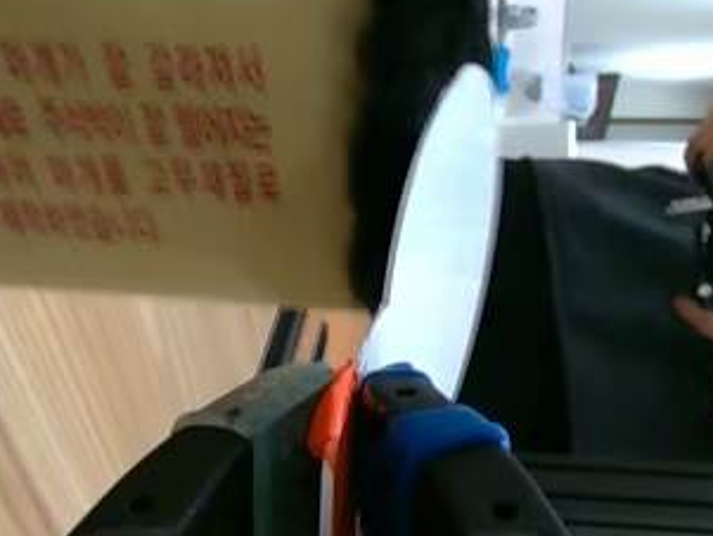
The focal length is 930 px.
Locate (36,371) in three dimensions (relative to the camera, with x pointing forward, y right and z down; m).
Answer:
(0.244, -0.082, 0.027)

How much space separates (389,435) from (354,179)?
5.8 cm

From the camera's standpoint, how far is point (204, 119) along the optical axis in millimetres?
143

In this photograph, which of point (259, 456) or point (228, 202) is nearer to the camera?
point (259, 456)

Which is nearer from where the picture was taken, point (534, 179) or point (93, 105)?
point (93, 105)

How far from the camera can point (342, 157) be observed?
5.60 inches

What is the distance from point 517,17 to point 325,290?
96.28 inches

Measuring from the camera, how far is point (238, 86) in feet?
0.454

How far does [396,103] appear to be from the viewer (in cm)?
13.4

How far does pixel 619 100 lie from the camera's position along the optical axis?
280.0 centimetres

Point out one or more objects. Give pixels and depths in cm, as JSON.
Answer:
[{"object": "flat white disc", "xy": [441, 233], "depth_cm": 15.7}]

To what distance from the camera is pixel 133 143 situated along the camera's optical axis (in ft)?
0.488

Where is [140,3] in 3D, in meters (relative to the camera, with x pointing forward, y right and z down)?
(0.133, -0.029, -0.035)

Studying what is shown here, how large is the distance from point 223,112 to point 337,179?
19mm

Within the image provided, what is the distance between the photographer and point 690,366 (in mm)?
856

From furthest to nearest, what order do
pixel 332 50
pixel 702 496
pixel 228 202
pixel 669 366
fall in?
1. pixel 669 366
2. pixel 702 496
3. pixel 228 202
4. pixel 332 50

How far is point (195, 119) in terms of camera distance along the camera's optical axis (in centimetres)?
14.4

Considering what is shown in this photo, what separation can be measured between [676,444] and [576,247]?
21.8 centimetres
